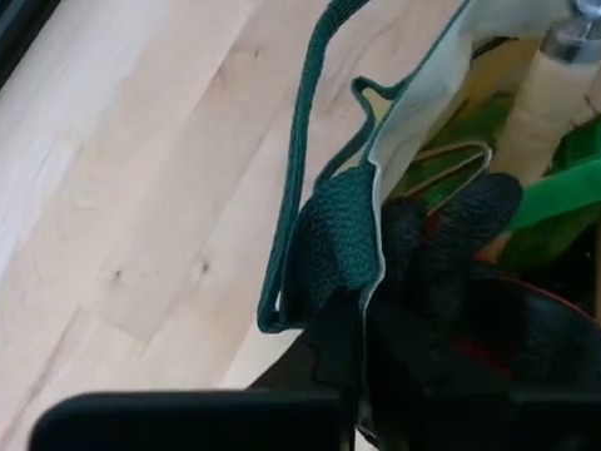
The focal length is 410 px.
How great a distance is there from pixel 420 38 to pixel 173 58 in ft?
0.52

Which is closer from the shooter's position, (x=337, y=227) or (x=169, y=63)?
(x=337, y=227)

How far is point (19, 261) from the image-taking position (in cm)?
23.9

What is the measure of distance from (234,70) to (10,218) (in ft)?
0.53

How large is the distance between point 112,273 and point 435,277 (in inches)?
7.74

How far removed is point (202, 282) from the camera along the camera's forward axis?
0.778ft

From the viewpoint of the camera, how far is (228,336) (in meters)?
0.23

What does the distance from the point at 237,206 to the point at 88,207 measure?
89mm

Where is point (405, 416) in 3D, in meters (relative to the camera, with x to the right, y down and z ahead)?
(0.017, 0.032, 0.066)

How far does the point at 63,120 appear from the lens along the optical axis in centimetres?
25.2

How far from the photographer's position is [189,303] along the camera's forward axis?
23.5cm

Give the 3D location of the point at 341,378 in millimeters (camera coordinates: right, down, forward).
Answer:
(6, 23, 60)

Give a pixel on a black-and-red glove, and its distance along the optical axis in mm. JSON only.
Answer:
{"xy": [466, 232], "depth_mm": 108}

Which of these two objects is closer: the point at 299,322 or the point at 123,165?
the point at 299,322

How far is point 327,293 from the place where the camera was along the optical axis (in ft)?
0.34

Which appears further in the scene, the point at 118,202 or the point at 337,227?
the point at 118,202

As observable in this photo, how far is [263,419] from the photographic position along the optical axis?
3.5cm

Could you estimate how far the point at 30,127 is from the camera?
25.2cm
